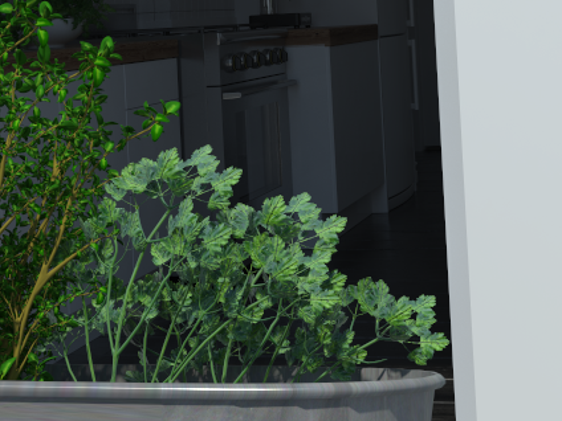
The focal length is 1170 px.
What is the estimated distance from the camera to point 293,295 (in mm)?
610

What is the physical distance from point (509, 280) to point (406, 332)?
940 millimetres

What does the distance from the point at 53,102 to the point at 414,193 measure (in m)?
2.96

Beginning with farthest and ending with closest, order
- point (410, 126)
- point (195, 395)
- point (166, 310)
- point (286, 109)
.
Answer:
point (410, 126)
point (286, 109)
point (166, 310)
point (195, 395)

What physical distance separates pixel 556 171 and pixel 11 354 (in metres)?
0.98

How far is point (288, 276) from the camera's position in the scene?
60 cm

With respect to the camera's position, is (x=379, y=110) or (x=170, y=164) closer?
(x=170, y=164)

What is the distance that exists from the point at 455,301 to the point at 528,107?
1.10 ft

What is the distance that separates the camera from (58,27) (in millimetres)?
3607

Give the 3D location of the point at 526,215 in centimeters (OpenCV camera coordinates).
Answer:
(32, 1, 154)

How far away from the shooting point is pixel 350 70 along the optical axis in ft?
16.2

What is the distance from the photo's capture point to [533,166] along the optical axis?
1526 millimetres

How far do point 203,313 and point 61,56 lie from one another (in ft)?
9.24

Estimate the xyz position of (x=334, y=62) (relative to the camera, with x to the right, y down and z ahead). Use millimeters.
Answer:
(210, -587, 4713)

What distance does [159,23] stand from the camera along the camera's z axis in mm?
4905

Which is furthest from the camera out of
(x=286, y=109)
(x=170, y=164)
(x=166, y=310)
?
(x=286, y=109)

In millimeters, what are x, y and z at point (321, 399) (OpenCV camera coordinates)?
(18, 79, 526)

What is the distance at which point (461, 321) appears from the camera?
1.72m

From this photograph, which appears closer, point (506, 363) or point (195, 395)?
point (195, 395)

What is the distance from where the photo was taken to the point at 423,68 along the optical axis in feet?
25.1

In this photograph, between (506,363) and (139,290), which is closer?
(139,290)

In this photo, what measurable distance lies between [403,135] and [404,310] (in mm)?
5132

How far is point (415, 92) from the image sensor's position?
19.4 ft
